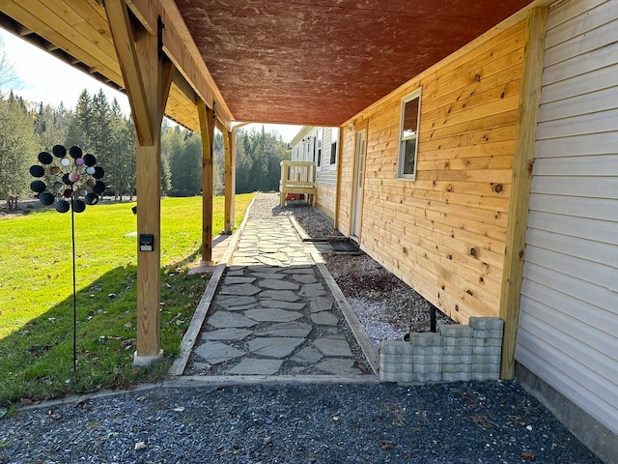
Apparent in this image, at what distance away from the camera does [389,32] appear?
3146 mm

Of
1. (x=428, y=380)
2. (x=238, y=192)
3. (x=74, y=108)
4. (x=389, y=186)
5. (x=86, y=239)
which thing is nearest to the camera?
(x=428, y=380)

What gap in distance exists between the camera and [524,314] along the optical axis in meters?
2.76

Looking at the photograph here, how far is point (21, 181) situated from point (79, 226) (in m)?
18.2

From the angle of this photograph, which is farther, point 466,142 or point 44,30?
point 466,142

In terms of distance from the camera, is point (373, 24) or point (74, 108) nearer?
point (373, 24)

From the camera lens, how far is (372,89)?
17.7ft

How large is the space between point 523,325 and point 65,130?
47.6 meters

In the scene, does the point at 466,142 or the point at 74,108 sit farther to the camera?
the point at 74,108

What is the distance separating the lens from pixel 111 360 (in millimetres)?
2982

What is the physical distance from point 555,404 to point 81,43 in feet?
15.0

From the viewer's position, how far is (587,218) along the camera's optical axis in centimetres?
221

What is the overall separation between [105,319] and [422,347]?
3.14 meters

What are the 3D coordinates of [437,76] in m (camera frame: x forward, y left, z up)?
(4.31, -1.42, 1.71)

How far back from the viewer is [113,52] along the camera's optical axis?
378 centimetres

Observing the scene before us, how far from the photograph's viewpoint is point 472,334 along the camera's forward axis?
9.35 ft

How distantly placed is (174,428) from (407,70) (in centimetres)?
409

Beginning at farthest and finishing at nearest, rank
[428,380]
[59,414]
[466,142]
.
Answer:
[466,142]
[428,380]
[59,414]

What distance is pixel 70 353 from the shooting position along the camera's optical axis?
3.15 m

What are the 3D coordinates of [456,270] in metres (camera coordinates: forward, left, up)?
(3.79, -1.43, -0.37)

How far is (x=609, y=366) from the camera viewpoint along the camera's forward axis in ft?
6.71

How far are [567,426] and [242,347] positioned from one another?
2361mm

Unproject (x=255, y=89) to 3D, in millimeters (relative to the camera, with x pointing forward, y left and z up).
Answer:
(5527, 758, 2015)
